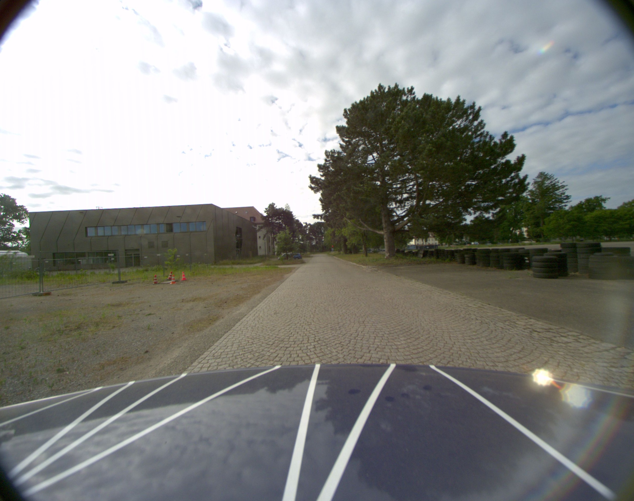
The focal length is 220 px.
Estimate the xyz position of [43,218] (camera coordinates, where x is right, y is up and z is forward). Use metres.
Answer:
(-45.31, 5.70, 36.72)

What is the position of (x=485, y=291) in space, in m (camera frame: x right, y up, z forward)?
(5.58, -1.28, 7.41)

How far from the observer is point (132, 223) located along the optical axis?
1448 inches

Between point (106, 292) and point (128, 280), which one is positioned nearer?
point (106, 292)

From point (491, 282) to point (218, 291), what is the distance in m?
11.6

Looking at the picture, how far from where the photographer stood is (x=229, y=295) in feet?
29.6

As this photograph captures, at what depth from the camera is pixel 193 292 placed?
33.3ft

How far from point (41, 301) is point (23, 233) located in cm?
9959

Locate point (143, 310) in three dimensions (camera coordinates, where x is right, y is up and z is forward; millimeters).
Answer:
(-5507, -1820, 7008)

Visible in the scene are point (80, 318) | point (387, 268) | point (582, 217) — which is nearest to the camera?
point (80, 318)

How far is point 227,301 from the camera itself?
803 centimetres

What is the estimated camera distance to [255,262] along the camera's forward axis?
3340cm

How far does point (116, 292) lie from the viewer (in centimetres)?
1088

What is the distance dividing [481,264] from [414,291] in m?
9.27

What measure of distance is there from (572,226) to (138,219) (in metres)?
120

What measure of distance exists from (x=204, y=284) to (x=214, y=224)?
27.6 metres

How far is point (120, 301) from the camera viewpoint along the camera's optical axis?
29.0 feet

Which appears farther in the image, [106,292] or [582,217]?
[582,217]

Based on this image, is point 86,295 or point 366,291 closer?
point 366,291

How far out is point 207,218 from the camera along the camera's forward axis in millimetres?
36781

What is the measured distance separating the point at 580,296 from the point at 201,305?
11.3 meters

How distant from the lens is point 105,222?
36.8 m

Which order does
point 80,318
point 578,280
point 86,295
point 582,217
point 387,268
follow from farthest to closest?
point 582,217 > point 387,268 > point 86,295 > point 578,280 > point 80,318
